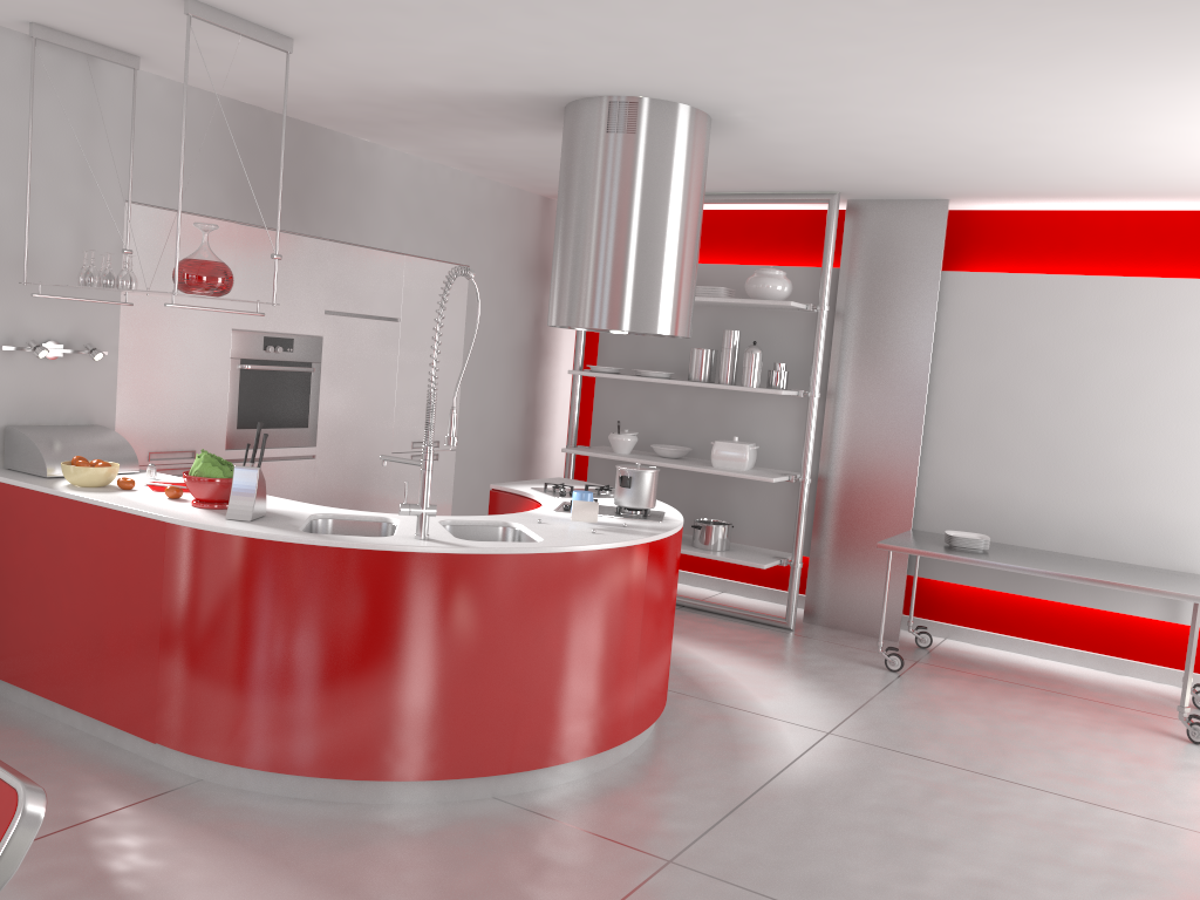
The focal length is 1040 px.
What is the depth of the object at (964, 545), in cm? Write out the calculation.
Endpoints: (944, 546), (990, 545)
True size ≈ 24.5 cm
Size in the image = √((990 − 944)² + (546 − 545)²) = 46 px
Depth = focal length × true size ÷ size in the image = 1040 × 24.5 ÷ 46 = 553.9 cm
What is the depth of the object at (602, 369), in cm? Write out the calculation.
Endpoints: (587, 368), (623, 371)
True size ≈ 23.4 cm
Size in the image = √((623 − 587)² + (371 − 368)²) = 36 px
Depth = focal length × true size ÷ size in the image = 1040 × 23.4 ÷ 36 = 676.0 cm
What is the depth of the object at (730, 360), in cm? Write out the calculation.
Endpoints: (732, 329), (725, 384)
True size ≈ 33.7 cm
Size in the image = √((732 − 725)² + (384 − 329)²) = 55 px
Depth = focal length × true size ÷ size in the image = 1040 × 33.7 ÷ 55 = 637.2 cm
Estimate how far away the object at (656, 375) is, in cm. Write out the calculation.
Endpoints: (635, 373), (674, 375)
True size ≈ 24.6 cm
Size in the image = √((674 − 635)² + (375 − 373)²) = 39 px
Depth = focal length × true size ÷ size in the image = 1040 × 24.6 ÷ 39 = 656.0 cm
